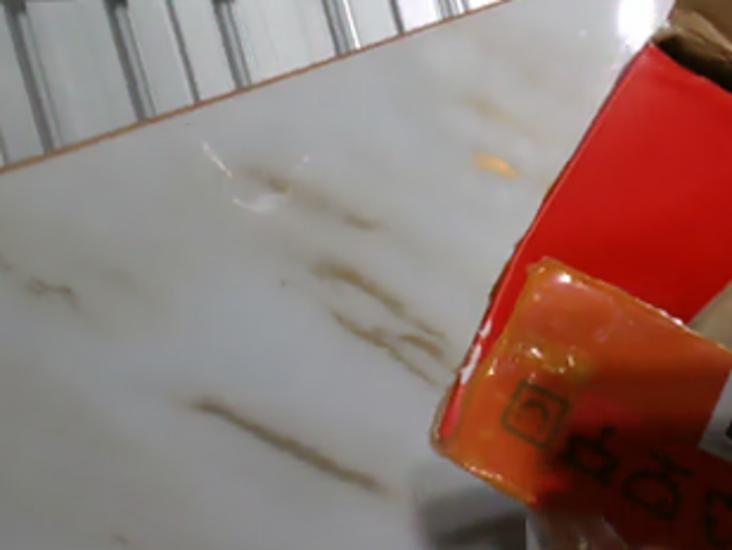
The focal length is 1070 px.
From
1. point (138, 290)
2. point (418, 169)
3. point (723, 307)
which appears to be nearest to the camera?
point (723, 307)

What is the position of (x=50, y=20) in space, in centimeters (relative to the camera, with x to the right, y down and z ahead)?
(-13.3, -10.7, 45.7)

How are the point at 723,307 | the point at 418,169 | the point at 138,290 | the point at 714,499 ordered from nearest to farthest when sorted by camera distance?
the point at 714,499
the point at 723,307
the point at 418,169
the point at 138,290

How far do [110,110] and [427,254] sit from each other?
0.148 metres

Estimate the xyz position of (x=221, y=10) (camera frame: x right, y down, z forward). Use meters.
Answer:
(-0.059, -0.108, 0.441)

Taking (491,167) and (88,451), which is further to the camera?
(88,451)

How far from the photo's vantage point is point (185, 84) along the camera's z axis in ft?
1.460

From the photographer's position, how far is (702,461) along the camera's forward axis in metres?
0.260

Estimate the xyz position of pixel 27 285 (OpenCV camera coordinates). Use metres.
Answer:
(-0.144, 0.005, 0.461)

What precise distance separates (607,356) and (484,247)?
0.156 meters

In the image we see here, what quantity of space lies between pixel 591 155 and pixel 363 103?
16.9cm

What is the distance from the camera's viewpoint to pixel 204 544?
44.7 centimetres

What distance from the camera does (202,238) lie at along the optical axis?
443mm

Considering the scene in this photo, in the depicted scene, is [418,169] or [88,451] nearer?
[418,169]

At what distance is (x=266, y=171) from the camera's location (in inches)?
17.16

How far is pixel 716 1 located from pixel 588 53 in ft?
0.511

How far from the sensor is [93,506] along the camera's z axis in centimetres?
45.8

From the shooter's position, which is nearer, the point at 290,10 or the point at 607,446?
the point at 607,446

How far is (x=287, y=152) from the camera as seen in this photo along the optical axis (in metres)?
0.434

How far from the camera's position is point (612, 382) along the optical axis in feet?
0.870

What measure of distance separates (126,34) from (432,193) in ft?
0.477

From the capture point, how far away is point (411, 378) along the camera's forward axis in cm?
42.6
